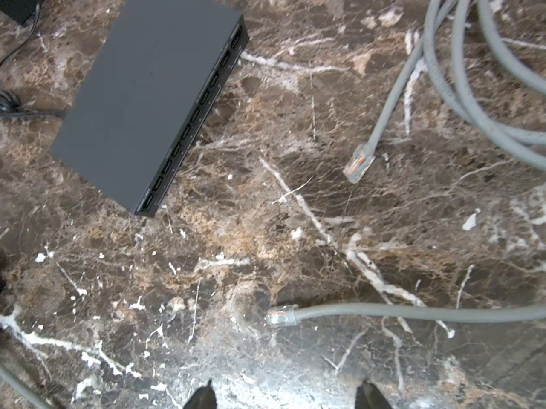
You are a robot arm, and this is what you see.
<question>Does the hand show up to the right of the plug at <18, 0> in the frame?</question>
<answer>Yes.</answer>
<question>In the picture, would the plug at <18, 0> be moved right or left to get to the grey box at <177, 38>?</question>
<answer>Right.</answer>
